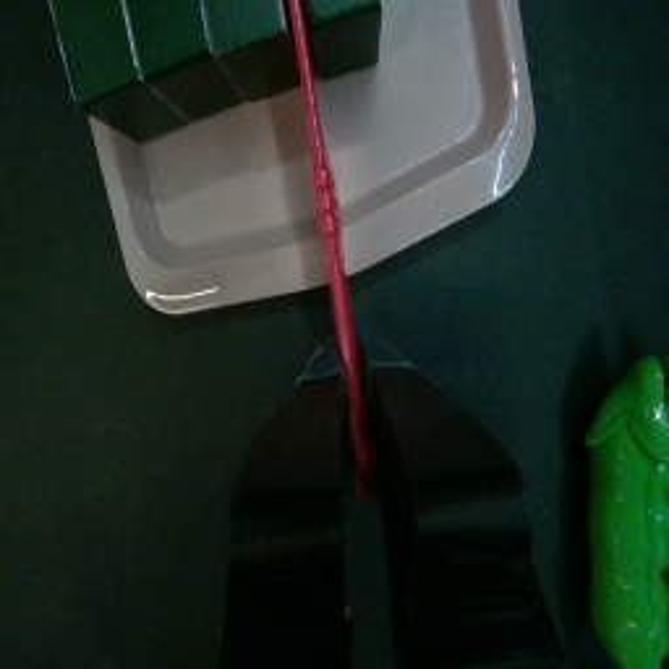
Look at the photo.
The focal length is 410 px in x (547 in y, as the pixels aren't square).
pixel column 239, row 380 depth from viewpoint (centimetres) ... 17
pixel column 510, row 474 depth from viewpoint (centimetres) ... 7
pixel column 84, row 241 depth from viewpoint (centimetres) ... 17
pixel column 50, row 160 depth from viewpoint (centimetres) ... 17
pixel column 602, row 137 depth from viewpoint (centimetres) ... 15
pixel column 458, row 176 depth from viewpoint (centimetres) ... 14
